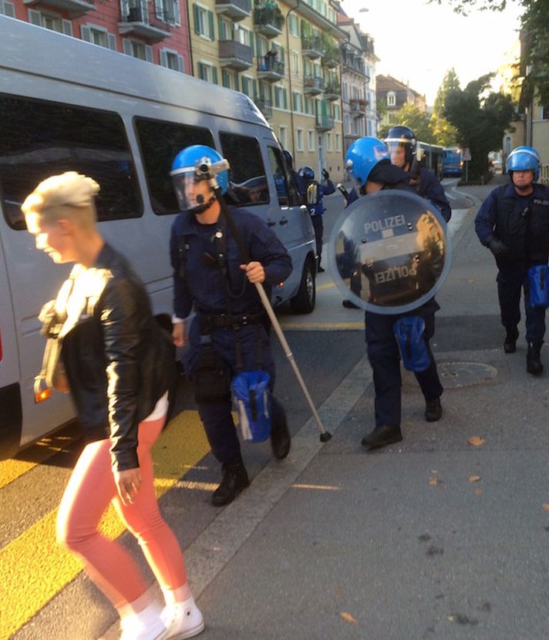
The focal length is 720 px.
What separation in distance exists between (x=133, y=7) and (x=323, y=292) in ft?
92.3

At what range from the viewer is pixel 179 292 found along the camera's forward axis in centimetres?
391

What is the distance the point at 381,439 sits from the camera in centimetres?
457

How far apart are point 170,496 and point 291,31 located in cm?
5984

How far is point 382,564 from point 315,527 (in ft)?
1.60

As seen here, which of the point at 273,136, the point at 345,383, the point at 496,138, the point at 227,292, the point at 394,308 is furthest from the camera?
the point at 496,138

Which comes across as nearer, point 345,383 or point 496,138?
point 345,383

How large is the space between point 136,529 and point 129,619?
1.13 ft

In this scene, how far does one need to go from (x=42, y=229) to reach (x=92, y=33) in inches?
1313

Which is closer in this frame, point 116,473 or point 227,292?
point 116,473

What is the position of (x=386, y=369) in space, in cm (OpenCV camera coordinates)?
(72, 32, 458)

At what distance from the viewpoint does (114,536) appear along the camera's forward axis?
3.72 meters

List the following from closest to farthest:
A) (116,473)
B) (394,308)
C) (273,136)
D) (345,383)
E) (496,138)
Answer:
(116,473), (394,308), (345,383), (273,136), (496,138)

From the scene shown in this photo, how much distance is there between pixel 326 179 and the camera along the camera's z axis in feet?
47.0

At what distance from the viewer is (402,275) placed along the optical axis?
4512mm

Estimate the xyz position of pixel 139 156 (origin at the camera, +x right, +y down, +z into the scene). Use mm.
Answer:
(-967, -1165, 5137)

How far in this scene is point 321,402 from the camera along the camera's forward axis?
564 centimetres

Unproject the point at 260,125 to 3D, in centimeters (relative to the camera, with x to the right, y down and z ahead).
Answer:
(-16, -212, 782)

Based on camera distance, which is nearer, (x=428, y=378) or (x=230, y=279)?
(x=230, y=279)

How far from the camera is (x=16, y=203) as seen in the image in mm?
3789

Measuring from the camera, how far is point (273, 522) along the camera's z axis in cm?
369

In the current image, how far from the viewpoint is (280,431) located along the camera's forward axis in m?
4.35

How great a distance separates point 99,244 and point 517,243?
4478 millimetres
